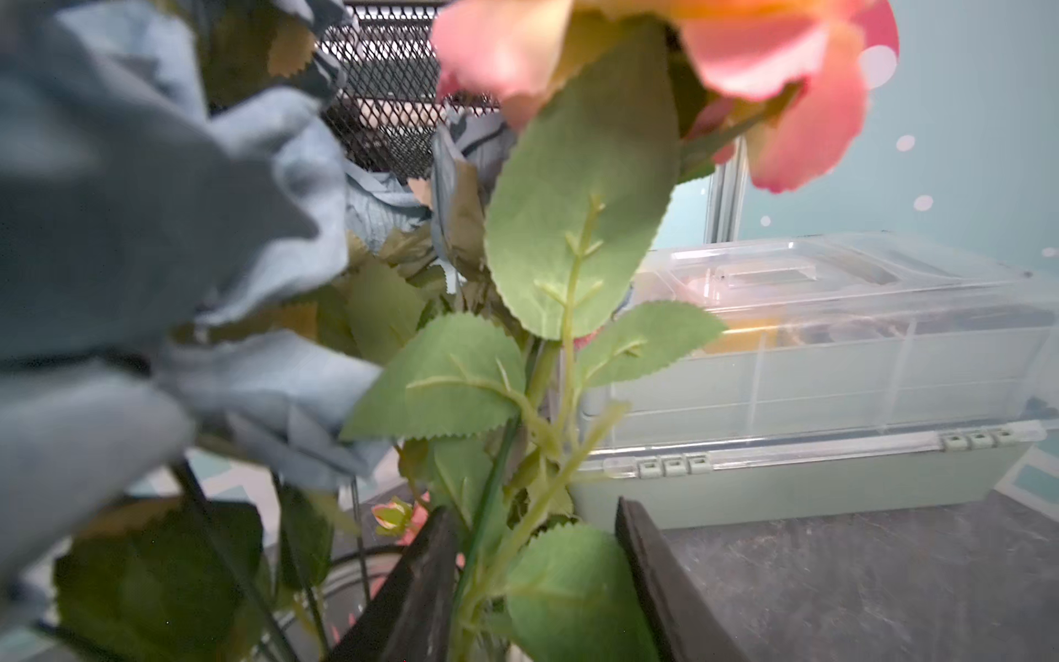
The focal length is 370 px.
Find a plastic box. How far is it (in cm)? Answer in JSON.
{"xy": [884, 348], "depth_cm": 27.7}
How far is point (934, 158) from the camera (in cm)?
39.1
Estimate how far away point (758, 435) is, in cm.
30.0
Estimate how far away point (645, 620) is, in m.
0.072
